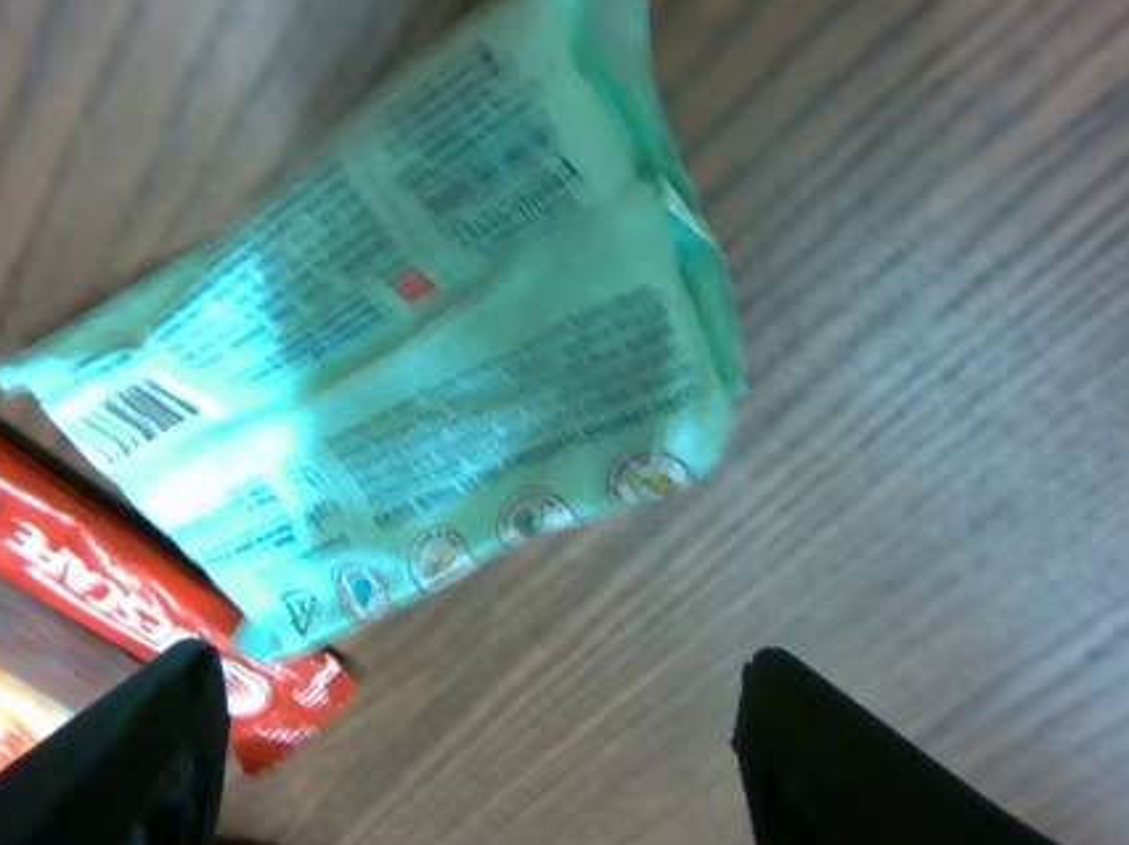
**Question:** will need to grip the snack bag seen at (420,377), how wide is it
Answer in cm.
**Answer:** 6.7 centimeters

